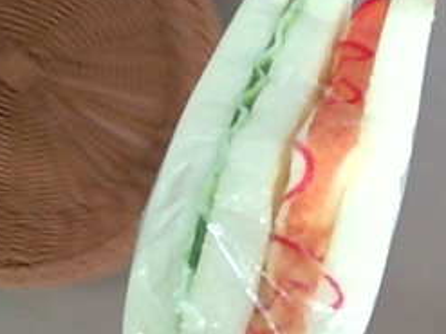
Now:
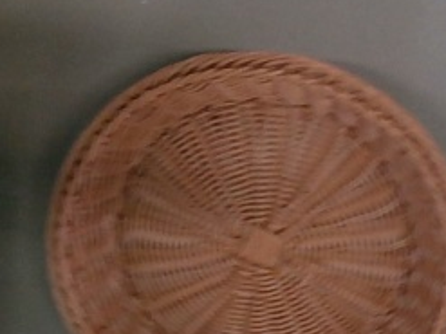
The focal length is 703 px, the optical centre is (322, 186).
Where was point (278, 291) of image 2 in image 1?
[18, 120]
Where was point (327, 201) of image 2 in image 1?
[97, 44]
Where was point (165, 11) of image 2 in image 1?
out of view
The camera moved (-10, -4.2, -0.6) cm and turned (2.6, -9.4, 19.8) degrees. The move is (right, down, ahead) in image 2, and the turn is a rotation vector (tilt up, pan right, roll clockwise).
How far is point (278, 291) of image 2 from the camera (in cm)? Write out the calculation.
Same point in image 1: (18, 120)
Lens distortion: small
With the camera's turn undone = (18, 120) rotated by (-2.6, 9.4, -19.8) degrees = (146, 236)
Disparity in x = 146 − 278 = -132 px
Pixels from centre = 146 − 322 = -176 px
Depth = (focal length × move right − pixels from centre × move ahead) ÷ disparity = (703 × (-10) − (-176) × (-0.6)) ÷ (-132) = (-7030 − 105.6) ÷ (-132) = -7135.6 ÷ (-132) = 54.1 cm
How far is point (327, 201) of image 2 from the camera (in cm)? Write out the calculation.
Same point in image 1: (97, 44)
Lens distortion: small
With the camera's turn undone = (97, 44) rotated by (-2.6, 9.4, -19.8) degrees = (190, 143)
Disparity in x = 190 − 327 = -137 px
Pixels from centre = 190 − 322 = -132 px
Depth = (focal length × move right − pixels from centre × move ahead) ÷ disparity = (703 × (-10) − (-132) × (-0.6)) ÷ (-137) = (-7030 − 79.2) ÷ (-137) = -7109.2 ÷ (-137) = 51.9 cm
